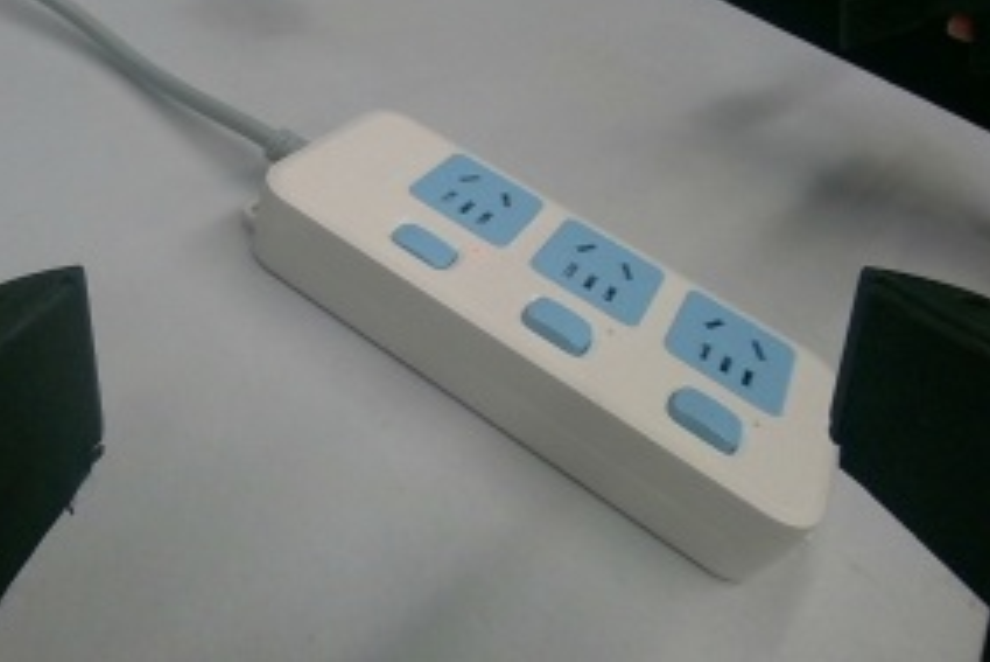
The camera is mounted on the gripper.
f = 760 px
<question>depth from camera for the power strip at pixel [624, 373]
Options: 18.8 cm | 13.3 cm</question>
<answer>18.8 cm</answer>
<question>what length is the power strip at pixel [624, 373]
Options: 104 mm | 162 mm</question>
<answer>162 mm</answer>
